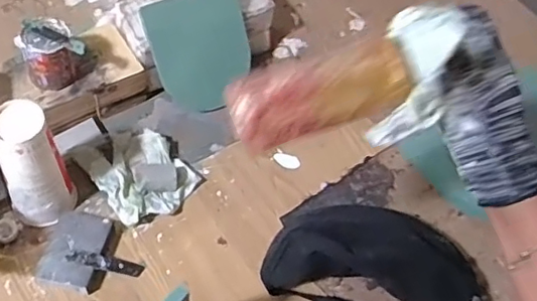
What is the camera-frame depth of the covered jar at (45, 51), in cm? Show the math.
Edges: (50, 19), (50, 91)
Physical span parallel to the image plane ≈ 10.0 cm
Span in pixels = 91 − 19 = 72 px
Focal length ≈ 580 px
Distance from the camera = focal length × physical span / span in pixels = 580 × 10.0 / 72 = 80.6 cm
